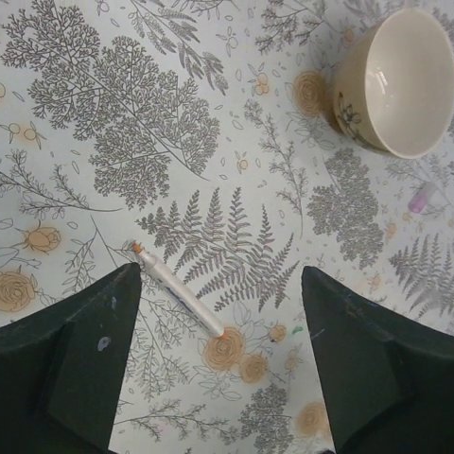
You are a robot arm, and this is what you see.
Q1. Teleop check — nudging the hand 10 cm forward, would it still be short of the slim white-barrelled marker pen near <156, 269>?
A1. no

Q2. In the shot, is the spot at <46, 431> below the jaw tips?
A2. Yes.

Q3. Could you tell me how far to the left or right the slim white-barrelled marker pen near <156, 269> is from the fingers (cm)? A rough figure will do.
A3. Maybe 5 cm left.

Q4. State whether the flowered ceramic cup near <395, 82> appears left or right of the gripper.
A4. Right, that's it.

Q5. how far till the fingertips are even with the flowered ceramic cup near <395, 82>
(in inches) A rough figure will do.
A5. 9 in along the approach axis.

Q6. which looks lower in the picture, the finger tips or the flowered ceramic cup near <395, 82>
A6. In the picture, the finger tips appear lower than the flowered ceramic cup near <395, 82>.

